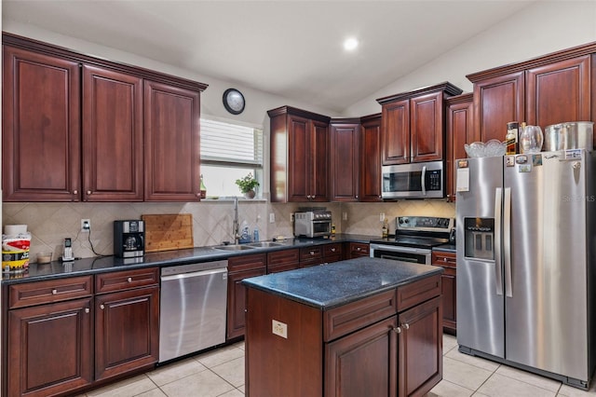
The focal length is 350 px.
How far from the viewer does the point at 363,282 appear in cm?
202

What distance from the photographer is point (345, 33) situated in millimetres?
3588

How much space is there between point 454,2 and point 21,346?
447 centimetres

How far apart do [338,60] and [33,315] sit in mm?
3680

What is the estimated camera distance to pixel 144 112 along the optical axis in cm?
305

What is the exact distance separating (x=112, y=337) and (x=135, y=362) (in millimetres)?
295

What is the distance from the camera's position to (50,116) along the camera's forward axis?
8.37 feet

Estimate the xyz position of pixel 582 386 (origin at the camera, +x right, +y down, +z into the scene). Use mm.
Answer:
(2126, 1402, 2615)

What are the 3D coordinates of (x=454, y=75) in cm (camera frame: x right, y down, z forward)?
(189, -147, 421)

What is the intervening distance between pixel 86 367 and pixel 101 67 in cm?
226

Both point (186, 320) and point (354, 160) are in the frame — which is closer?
point (186, 320)

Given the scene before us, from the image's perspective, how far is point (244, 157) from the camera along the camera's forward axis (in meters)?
4.30

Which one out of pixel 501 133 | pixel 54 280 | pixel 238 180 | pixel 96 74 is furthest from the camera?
pixel 238 180

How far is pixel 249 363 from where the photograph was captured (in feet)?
6.56

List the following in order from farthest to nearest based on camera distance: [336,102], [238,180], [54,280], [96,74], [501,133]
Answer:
1. [336,102]
2. [238,180]
3. [501,133]
4. [96,74]
5. [54,280]

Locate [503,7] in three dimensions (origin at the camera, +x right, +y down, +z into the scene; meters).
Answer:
(2.11, -1.95, 3.59)

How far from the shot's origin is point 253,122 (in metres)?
4.34

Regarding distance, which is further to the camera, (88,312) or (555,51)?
(555,51)

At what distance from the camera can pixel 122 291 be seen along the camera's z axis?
265 cm

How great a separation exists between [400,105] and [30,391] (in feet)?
14.1

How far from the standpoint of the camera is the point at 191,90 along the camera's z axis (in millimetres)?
3361

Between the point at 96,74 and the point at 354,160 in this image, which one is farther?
the point at 354,160

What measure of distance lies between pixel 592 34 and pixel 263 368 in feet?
13.4
